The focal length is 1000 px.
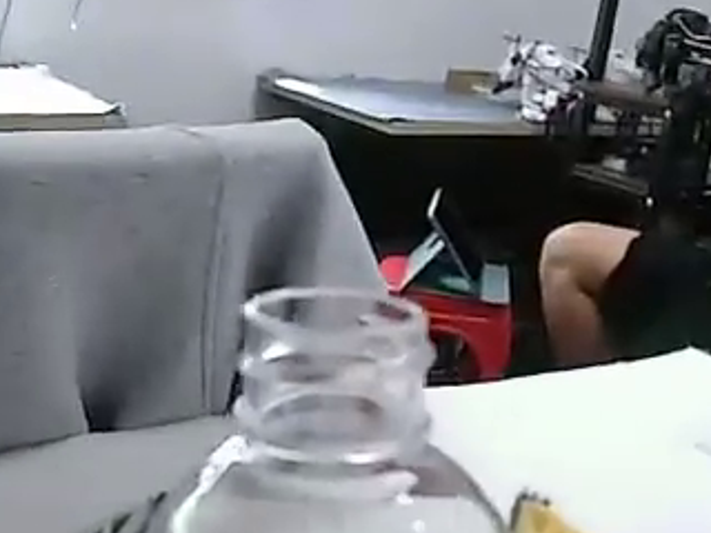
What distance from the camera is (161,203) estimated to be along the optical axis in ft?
1.696

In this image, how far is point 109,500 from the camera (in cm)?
49.4

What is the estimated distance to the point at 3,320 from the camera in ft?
1.608

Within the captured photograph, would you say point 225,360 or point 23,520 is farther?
point 225,360

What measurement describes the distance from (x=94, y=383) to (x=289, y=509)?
0.465 meters

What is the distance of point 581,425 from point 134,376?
26.9 centimetres

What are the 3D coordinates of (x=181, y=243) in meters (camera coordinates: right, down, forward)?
(-0.093, -0.013, 0.533)

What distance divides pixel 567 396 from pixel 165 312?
0.271 m

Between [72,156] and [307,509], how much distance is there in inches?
16.26

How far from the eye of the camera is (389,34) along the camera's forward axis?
269.1 centimetres

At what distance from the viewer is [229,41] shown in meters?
2.502

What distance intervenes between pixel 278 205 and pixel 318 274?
0.050 m

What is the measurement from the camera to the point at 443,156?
2.320 m

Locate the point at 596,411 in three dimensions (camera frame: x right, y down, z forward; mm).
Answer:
(150, 91, 635)

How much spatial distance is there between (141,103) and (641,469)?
81.36 inches

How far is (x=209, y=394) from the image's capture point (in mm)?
587

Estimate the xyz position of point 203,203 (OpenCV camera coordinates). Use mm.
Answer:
(-81, -34, 531)

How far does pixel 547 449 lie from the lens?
1.915ft

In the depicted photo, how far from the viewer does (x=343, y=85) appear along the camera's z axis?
2.500 m
